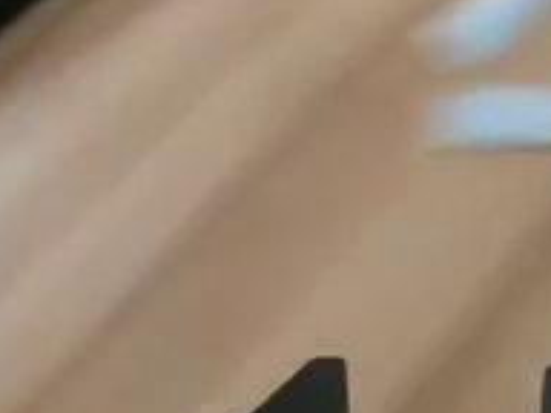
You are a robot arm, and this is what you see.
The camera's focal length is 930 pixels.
Give me the range from the camera to the packets at pixel column 529, row 116. In m, please. 0.324 metres
depth check: the point at column 540, row 250 beyond the point at column 136, row 156? Yes or no? no
What's the z-distance of the point at column 446, row 210 from the camera, in m? 0.310 metres
